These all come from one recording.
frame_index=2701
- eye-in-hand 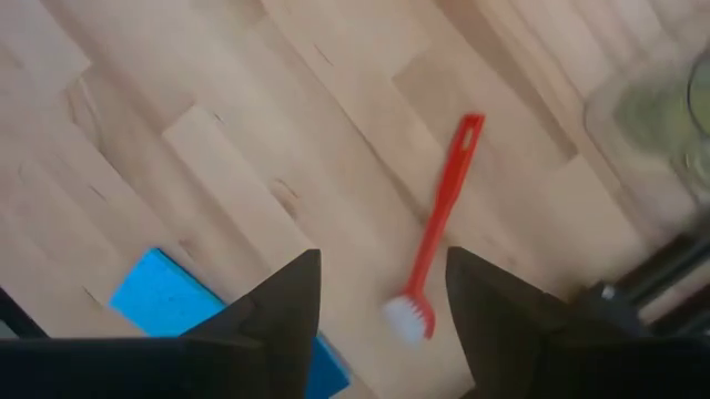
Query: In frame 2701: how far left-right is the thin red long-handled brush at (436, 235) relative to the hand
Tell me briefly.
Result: 5.9 centimeters to the right or so.
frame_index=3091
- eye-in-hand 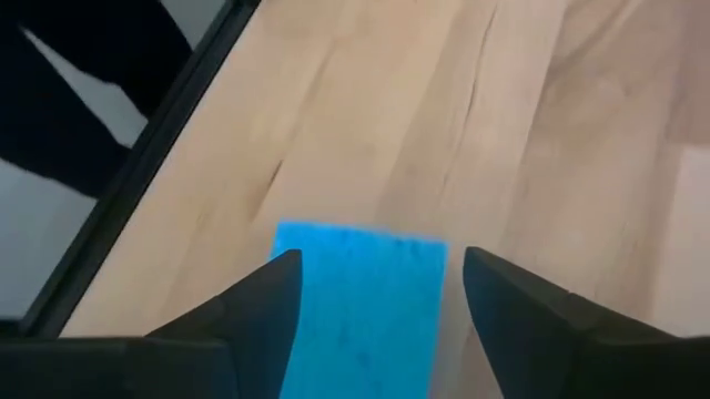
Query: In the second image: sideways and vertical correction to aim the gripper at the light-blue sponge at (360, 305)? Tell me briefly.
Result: Move the gripper 0.8 centimeters to the left and 1.7 centimeters down.
